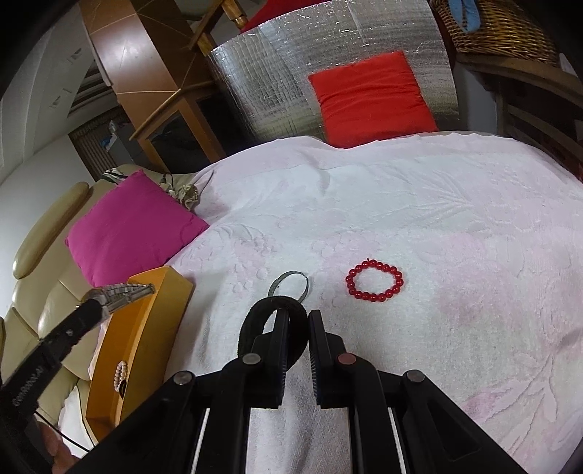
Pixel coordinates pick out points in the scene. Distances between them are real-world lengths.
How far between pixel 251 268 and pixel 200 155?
823 millimetres

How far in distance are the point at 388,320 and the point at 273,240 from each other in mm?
245

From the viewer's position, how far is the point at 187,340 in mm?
306

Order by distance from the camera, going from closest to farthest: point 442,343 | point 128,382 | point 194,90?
point 442,343 → point 128,382 → point 194,90

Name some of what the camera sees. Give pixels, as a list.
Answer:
- red bead bracelet [375,280]
- black ring-shaped band [271,322]
- thin silver bangle [289,286]

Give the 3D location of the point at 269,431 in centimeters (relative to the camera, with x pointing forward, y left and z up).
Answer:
(17.7, 2.7, -17.9)

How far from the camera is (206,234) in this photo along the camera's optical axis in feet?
1.808

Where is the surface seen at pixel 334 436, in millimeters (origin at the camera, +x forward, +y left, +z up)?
(153, -35, -164)

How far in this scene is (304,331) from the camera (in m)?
0.123

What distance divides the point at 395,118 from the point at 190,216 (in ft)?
2.396

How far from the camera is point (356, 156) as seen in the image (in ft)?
1.698

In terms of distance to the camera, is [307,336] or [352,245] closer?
[307,336]

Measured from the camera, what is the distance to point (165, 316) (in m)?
0.314

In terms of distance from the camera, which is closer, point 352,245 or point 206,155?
point 352,245

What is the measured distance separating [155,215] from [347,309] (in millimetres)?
571

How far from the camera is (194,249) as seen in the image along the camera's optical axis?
20.37 inches

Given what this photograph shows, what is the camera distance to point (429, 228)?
261 mm

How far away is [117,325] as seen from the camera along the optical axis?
368 millimetres
